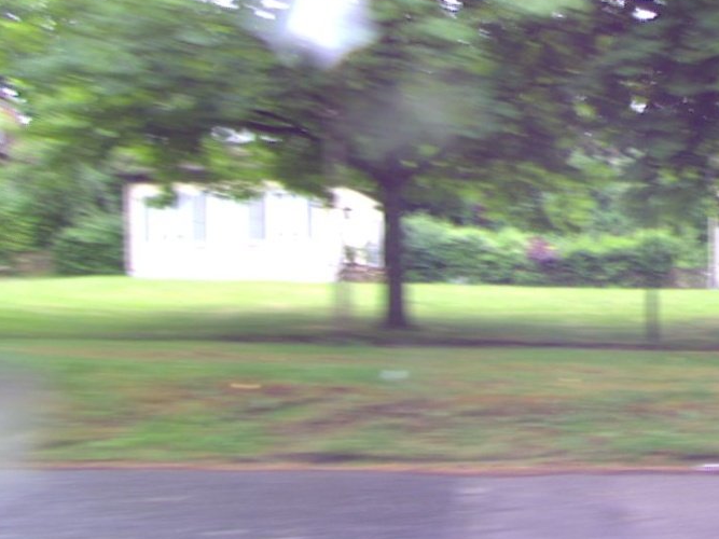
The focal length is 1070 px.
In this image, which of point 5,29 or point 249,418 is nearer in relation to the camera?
point 249,418

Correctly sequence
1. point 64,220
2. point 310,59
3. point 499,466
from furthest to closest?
point 64,220 → point 310,59 → point 499,466

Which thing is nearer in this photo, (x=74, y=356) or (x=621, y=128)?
(x=74, y=356)

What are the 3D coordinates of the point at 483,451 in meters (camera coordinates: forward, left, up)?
(9.86, -1.16, -1.63)

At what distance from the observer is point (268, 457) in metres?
10.0

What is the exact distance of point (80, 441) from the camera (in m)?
10.6

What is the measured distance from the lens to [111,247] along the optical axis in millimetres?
40720

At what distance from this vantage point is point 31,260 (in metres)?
42.2

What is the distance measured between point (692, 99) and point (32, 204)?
101 ft

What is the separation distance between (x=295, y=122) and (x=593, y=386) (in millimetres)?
8973

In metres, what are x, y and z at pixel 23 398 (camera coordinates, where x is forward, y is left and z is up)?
(11.34, 3.25, -1.23)

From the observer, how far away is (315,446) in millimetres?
10125

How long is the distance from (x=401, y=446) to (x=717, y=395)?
10.6 ft

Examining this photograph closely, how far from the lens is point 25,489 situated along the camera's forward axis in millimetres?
8441

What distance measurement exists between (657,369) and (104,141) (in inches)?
376

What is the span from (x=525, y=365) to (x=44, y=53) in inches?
315

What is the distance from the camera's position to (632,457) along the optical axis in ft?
31.4

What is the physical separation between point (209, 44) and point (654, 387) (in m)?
6.52

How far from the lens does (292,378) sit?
11132 millimetres

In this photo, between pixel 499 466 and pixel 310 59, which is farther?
pixel 310 59

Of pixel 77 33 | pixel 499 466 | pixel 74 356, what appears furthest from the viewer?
pixel 77 33

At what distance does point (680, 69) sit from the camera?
1577 centimetres

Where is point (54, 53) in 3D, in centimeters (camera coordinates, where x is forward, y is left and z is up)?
(1496, 387, 270)
